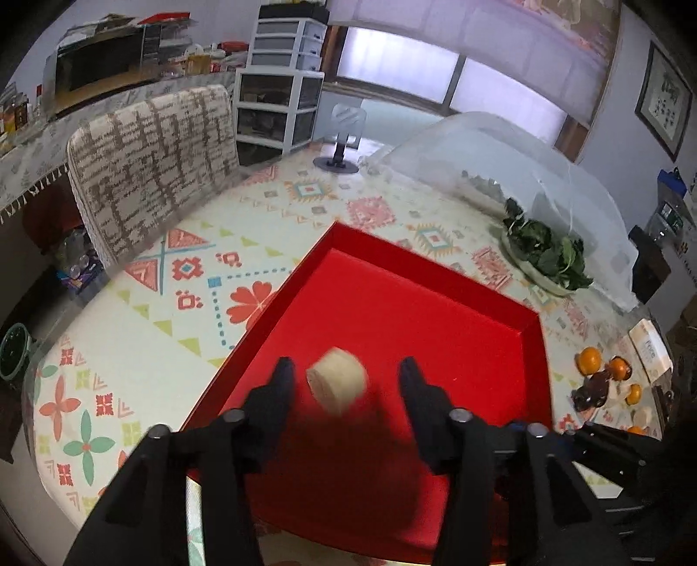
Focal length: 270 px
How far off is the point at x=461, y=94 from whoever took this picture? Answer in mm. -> approx. 1078 mm
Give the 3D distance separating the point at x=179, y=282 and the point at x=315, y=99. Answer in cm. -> approx. 143.8 cm
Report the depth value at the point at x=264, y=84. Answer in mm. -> approx. 1003 mm
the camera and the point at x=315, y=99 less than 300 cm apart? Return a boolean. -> true
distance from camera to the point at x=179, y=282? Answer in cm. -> approx. 20.3 cm
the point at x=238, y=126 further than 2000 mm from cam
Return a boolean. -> false
